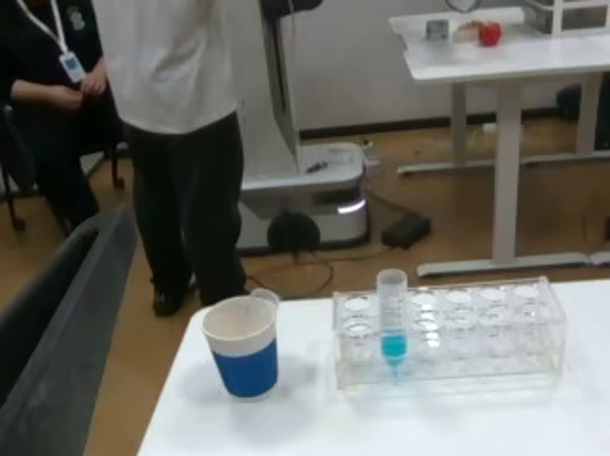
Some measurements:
In reality, the blue-and-white paper cup is 6.5 cm wide.
Judging by eye, the blue-and-white paper cup is 65.6 cm from the camera.
Based on the photo, the length of the blue-and-white paper cup is estimated at 10.4 cm.
